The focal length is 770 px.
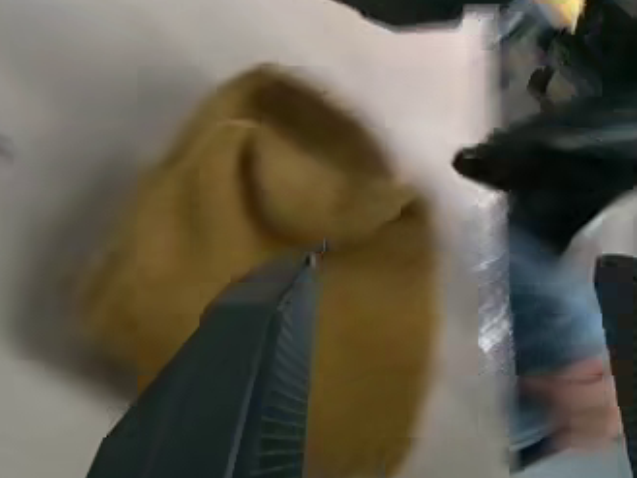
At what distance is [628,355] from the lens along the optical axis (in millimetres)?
89

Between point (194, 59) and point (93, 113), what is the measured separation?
0.058 meters

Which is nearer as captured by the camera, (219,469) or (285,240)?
(219,469)

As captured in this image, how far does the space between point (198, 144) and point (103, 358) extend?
54 mm

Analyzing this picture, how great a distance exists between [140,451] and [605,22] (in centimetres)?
18.7

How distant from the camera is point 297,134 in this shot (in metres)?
0.218

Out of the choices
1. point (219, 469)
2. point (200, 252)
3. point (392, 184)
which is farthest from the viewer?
point (392, 184)

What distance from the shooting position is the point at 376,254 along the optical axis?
0.203m

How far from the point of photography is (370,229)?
0.668ft

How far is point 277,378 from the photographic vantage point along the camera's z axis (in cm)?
7.3

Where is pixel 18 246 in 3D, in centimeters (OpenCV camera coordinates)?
(-6.0, 0.2, 15.9)

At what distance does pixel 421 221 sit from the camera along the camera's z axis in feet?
0.701

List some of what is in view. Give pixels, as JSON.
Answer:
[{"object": "sock", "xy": [363, 333]}]

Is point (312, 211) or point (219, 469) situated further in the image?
point (312, 211)

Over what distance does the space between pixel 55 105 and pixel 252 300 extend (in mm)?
129

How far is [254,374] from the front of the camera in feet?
0.234

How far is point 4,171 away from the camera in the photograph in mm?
169

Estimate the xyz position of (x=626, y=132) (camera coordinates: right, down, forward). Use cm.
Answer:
(7.3, -2.5, 17.6)
